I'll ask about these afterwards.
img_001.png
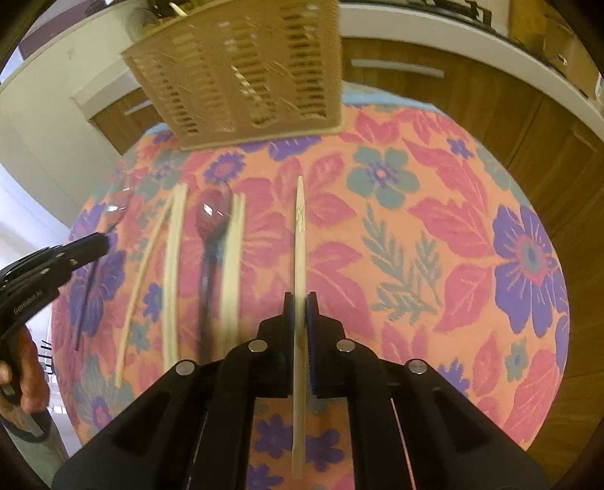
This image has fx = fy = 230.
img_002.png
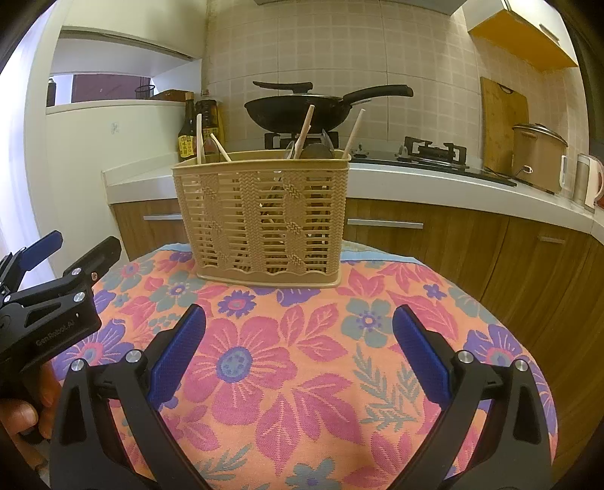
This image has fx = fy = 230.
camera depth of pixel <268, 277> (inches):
10
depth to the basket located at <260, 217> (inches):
9
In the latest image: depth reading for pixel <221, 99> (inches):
34
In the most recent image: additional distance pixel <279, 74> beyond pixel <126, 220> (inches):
11
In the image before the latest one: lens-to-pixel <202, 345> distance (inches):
5
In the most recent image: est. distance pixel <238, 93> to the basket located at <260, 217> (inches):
36
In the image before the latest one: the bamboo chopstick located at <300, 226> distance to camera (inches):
6
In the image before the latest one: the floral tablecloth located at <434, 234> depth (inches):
6
